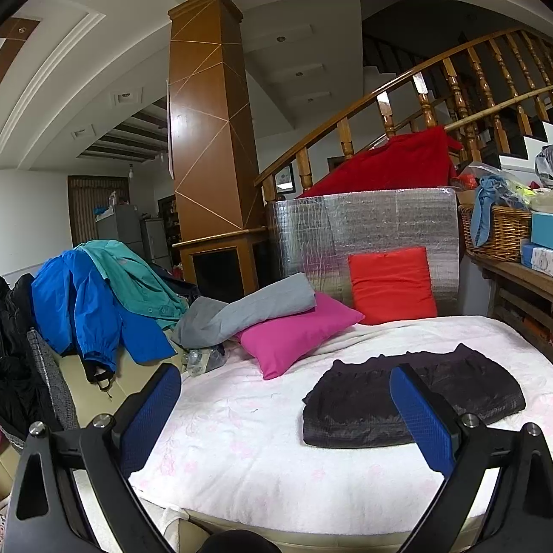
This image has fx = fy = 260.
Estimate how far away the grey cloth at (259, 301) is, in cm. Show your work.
Real size ≈ 53.7 cm
Edge pixels: (173, 334), (309, 282)
Size in pixels = √((309 - 173)² + (334 - 282)²) = 146 px
Depth = focal length · real size / size in pixels = 260 · 53.7 / 146 = 95.6 cm
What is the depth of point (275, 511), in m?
0.340
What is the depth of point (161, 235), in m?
4.668
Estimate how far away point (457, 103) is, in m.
0.964
